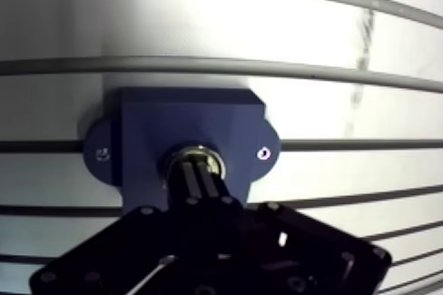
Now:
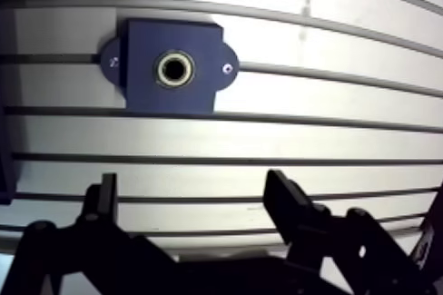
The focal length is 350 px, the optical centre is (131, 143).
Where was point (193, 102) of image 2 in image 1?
hidden
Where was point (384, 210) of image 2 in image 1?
[419, 270]
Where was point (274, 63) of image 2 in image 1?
[320, 138]
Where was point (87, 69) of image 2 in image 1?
[65, 160]
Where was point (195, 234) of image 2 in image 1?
out of view
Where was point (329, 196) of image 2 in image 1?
hidden
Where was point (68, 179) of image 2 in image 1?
hidden
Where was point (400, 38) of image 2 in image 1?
out of view
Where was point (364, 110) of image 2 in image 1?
[415, 176]
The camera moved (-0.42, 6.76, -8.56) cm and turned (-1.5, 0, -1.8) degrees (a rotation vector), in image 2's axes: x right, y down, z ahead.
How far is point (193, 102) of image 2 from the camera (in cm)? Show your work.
In image 1: hidden, so can't triangulate
Depth by eye ≈ 28.5 cm
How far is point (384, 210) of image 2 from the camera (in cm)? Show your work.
In image 1: (419, 270)
Lens distortion: too large to triangulate
Depth by eye ≈ 39.2 cm
